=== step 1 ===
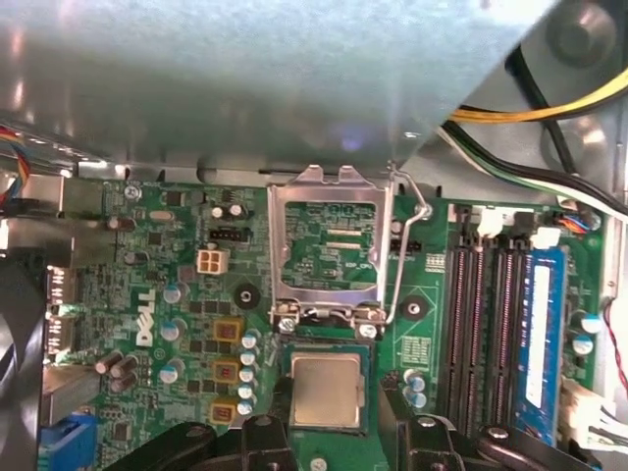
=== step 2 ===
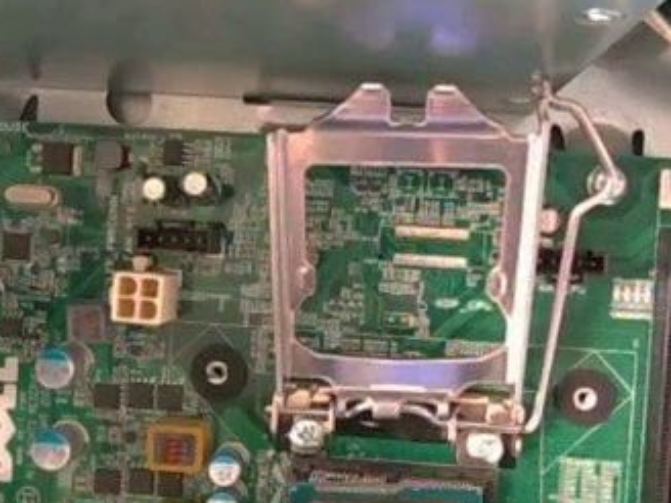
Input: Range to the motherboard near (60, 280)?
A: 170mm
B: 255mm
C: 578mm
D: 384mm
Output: A: 170mm
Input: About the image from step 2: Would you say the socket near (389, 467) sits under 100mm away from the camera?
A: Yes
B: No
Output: B: No
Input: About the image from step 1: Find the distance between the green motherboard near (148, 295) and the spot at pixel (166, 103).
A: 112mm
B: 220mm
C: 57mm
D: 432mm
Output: A: 112mm
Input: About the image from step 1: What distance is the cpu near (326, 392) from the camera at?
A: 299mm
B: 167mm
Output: B: 167mm
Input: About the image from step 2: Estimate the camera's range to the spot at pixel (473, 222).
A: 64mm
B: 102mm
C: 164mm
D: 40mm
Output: C: 164mm
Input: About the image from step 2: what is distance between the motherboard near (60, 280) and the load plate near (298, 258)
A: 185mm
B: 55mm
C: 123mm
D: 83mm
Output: B: 55mm
